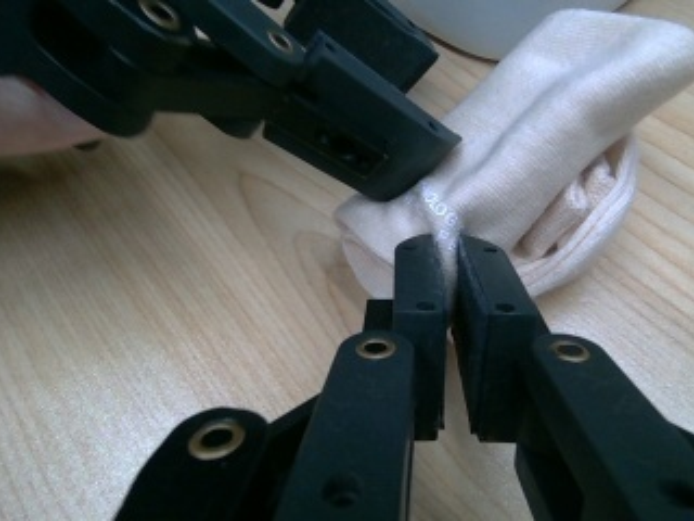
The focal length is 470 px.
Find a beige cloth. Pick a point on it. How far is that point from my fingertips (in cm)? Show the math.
Where the fingertips would meet: pixel (444, 287), depth ≈ 11.2 cm
Beige cloth: pixel (530, 189), depth ≈ 9.0 cm
Ahead = object depth - fingertip depth = 9.0 - 11.2 = -2.2 cm
Right of the fingertips ≈ 1.5 cm
Down from the fingertips ≈ -2.0 cm
Total distance = √(ahead² + right² + down²) = √((-2.2)² + 1.5² + (-2.0)²) = 3.3 cm
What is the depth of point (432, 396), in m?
0.073
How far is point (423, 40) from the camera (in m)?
0.136
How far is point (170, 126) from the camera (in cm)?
15.9
